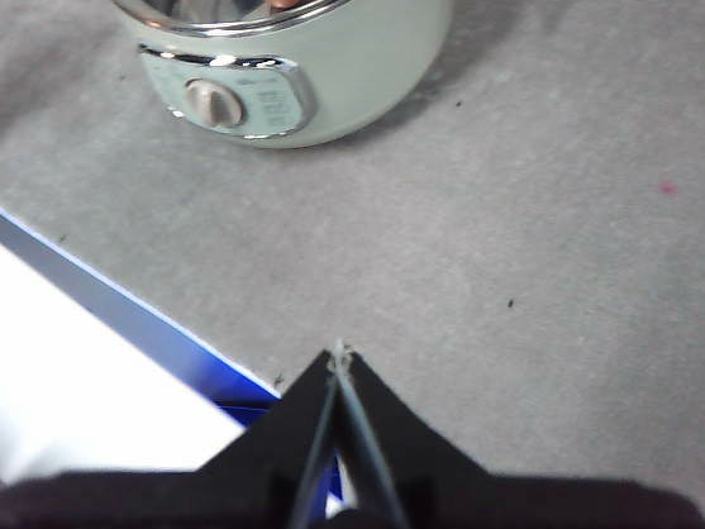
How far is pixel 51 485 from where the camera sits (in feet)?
0.181

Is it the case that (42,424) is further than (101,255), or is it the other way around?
(101,255)

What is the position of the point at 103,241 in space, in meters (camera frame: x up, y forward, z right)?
(0.018, 0.441, -0.193)

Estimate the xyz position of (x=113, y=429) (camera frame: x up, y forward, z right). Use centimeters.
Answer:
(-11.0, 38.2, -15.9)

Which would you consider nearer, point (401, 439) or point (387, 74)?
point (401, 439)

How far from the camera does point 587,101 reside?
0.421 meters

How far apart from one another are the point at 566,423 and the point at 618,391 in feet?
0.120

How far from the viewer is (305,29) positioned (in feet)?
1.061

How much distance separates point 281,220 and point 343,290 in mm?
75

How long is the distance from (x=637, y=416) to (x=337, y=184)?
9.82 inches

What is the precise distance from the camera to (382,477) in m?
0.081

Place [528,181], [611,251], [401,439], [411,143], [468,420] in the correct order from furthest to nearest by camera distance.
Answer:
[411,143], [528,181], [611,251], [468,420], [401,439]

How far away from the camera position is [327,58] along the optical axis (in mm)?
346

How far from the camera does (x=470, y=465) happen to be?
8.3cm

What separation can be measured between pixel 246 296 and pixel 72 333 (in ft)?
0.425

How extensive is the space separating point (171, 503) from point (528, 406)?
0.327m

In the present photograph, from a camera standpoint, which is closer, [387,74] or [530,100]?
[387,74]

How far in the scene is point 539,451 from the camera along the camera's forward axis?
0.340 meters

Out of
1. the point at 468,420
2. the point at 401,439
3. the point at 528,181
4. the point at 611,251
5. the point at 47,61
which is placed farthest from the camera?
the point at 47,61

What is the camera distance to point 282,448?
0.280 feet

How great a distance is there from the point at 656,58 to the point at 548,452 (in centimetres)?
29.8

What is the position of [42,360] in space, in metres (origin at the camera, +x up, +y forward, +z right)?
(-0.068, 0.408, -0.222)

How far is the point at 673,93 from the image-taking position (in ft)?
1.353
